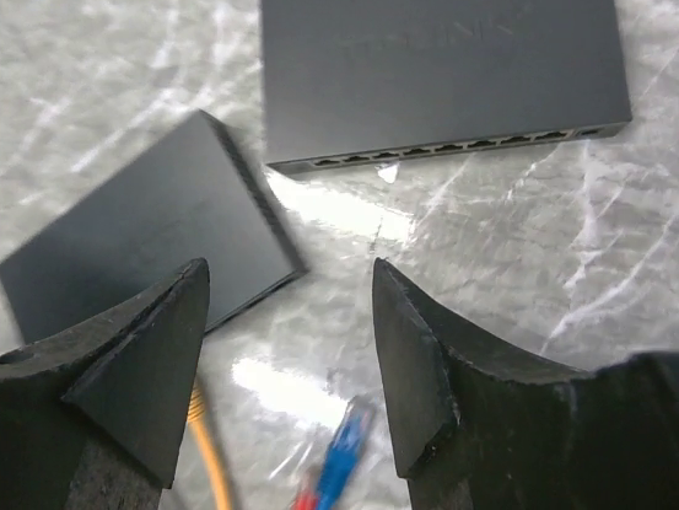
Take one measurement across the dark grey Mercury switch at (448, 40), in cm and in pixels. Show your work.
Real size ~ 15.9 cm
Edge pixels: (262, 63), (615, 21)
Size in pixels = sqrt((615 - 262)**2 + (63 - 21)**2) = 355 px
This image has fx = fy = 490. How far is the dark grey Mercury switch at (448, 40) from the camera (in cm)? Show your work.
Depth = focal length * real size / size in pixels = 490 * 15.9 / 355 = 21.9 cm
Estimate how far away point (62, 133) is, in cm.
30.9
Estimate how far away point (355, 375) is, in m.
0.24
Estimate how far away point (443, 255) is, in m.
0.23
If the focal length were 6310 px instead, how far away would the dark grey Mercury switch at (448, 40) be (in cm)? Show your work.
Depth = focal length * real size / size in pixels = 6310 * 15.9 / 355 = 282.6 cm
